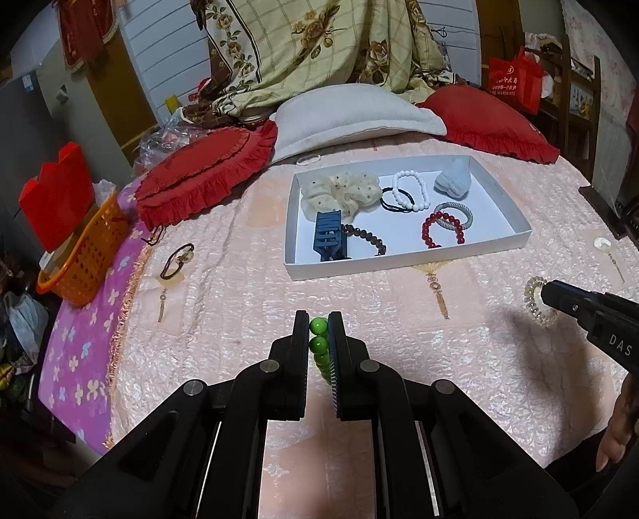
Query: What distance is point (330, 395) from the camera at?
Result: 20.8 centimeters or so.
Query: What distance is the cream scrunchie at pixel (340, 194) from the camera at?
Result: 33.7 centimeters or so.
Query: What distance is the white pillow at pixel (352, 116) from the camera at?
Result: 44.7 centimeters or so.
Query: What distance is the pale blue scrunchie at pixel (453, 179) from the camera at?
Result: 31.6 centimeters or so.
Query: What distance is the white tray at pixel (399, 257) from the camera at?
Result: 26.6 centimeters or so.
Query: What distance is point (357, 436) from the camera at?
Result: 17.7 centimeters or so.
